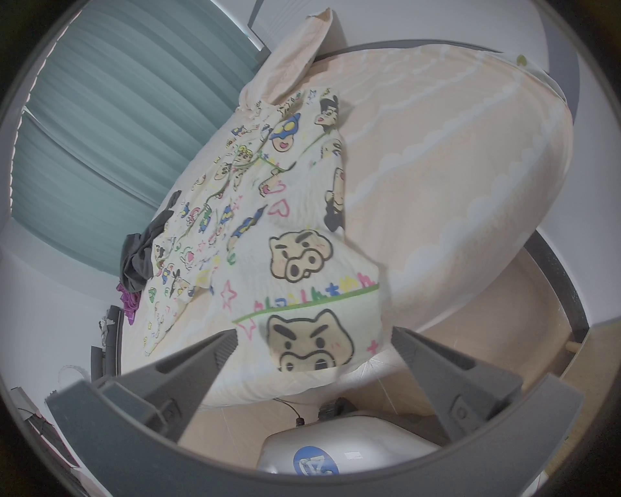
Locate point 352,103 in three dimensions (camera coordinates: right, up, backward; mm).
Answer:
(65, 222, -202)

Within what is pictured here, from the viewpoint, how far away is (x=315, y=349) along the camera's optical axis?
0.282 ft

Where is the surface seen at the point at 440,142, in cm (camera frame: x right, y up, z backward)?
(11.7, 9.5, -11.1)

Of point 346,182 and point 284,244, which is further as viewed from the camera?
point 346,182

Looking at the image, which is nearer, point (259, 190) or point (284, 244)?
point (284, 244)

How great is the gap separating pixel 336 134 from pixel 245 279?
187 mm

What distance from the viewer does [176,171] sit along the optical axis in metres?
1.223

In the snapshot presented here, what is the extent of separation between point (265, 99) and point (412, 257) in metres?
0.557

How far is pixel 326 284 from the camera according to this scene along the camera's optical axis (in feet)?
0.326

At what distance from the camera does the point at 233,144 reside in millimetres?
352

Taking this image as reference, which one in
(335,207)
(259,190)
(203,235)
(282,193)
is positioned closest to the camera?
(335,207)

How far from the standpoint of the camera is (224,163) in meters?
0.318

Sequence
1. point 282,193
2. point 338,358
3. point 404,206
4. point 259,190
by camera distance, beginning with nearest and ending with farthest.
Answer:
1. point 338,358
2. point 404,206
3. point 282,193
4. point 259,190

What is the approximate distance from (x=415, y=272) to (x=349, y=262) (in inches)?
1.71

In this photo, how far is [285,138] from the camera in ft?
0.637

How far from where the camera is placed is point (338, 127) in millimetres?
188

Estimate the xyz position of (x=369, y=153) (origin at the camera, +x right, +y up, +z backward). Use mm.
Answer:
(58, 93, -145)

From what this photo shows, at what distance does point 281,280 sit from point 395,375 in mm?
489

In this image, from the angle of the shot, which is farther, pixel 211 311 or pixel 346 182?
pixel 211 311

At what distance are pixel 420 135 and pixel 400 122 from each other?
3.4 centimetres

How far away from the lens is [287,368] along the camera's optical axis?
0.085 metres

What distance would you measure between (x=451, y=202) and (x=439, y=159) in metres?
0.044

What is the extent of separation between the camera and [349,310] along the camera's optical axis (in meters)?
0.090
